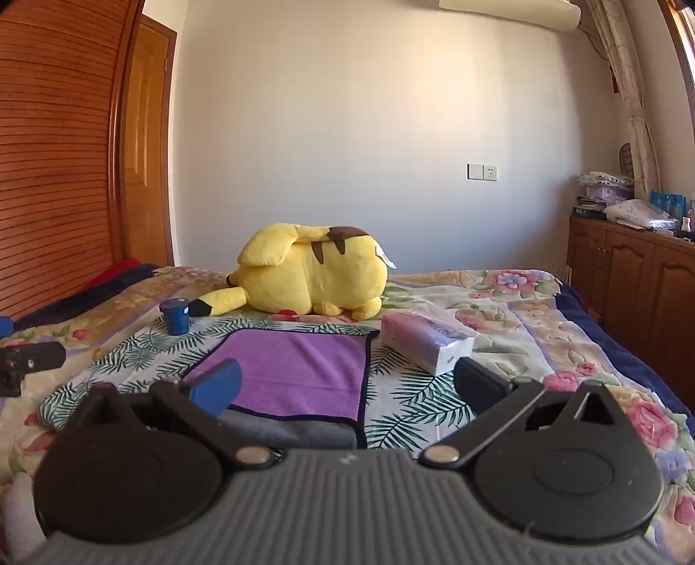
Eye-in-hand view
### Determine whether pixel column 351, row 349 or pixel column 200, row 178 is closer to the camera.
pixel column 351, row 349

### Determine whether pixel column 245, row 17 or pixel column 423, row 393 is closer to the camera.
pixel column 423, row 393

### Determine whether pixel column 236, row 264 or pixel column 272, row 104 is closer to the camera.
pixel column 272, row 104

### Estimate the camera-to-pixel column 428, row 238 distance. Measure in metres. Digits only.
1.68

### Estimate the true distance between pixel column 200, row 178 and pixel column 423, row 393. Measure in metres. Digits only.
1.86

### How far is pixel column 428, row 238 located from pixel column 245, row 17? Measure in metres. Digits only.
1.82

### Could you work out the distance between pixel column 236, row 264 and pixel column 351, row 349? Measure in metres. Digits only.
1.52

